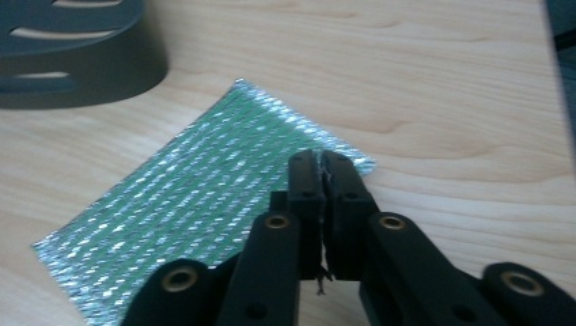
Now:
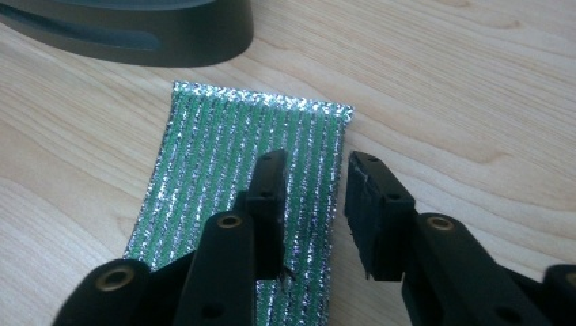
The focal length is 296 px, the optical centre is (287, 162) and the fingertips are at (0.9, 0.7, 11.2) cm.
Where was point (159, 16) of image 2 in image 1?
[79, 53]
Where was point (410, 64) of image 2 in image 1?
[312, 66]
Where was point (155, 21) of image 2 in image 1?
[74, 58]
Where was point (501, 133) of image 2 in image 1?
[398, 106]
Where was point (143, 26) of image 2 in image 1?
[61, 67]
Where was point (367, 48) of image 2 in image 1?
[272, 60]
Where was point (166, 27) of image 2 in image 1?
[85, 63]
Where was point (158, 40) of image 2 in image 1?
[76, 79]
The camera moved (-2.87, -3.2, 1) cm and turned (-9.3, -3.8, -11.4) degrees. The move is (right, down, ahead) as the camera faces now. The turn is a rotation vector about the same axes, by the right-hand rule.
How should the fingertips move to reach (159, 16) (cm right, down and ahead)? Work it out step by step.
In image 1: (79, 53)
Lens distortion: small
Corrected for the turn = (79, 53) rotated by (9.3, 3.8, 11.4) degrees = (122, -39)
Shift in y = -39 - 16 = -55 px
Pixels from centre = -39 - 162 = -201 px
Depth = (focal length * move down - pixels from centre * move ahead) / shift = (296 * (-3.2) - (-201) * 1) / (-55) = (-947.2 - (-201)) / (-55) = -746.2 / (-55) = 13.6 cm
Right of the camera = (x - centre x) * depth / focal length = (159 - 287) * 13.6 / 296 = -5.9 cm
Down from the camera = (y - centre y) * depth / focal length = (16 - 162) * 13.6 / 296 = -6.7 cm
From the fingertips = (right, down, depth) - fingertips = (-5.9, -6.7, 13.6) - (0.9, 0.7, 11.2) = (-6.8, -7.4, 2.4) cm
Between the fingers? no
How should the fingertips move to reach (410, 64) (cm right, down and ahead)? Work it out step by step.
In image 1: (312, 66)
Lens distortion: small
Corrected for the turn = (312, 66) rotated by (9.3, 3.8, 11.4) degrees = (359, 18)
Shift in x = 359 - 410 = -51 px
Pixels from centre = 359 - 287 = 72 px
Depth = (focal length * move right - pixels from centre * move ahead) / shift = (296 * (-2.87) - 72 * 1) / (-51) = (-849.52 - 72) / (-51) = -921.52 / (-51) = 18.1 cm
Right of the camera = (x - centre x) * depth / focal length = (410 - 287) * 18.1 / 296 = 7.5 cm
Down from the camera = (y - centre y) * depth / focal length = (64 - 162) * 18.1 / 296 = -6.0 cm
From the fingertips = (right, down, depth) - fingertips = (7.5, -6.0, 18.1) - (0.9, 0.7, 11.2) = (6.6, -6.7, 6.9) cm
Between the fingers? no
